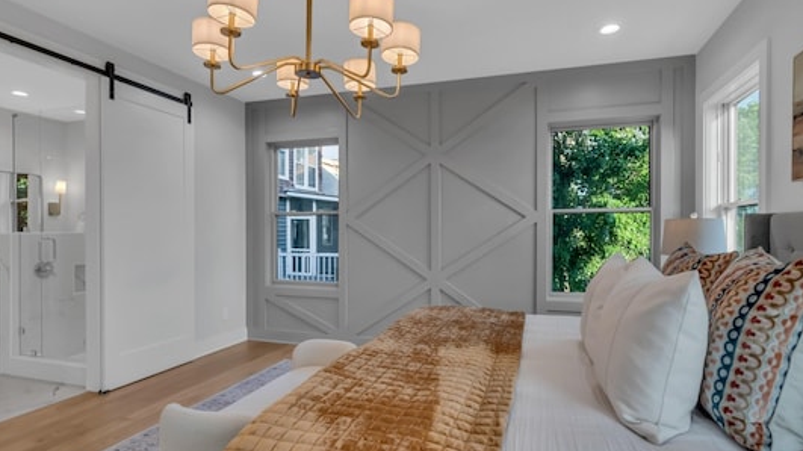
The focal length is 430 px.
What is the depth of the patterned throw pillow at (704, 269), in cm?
161.9
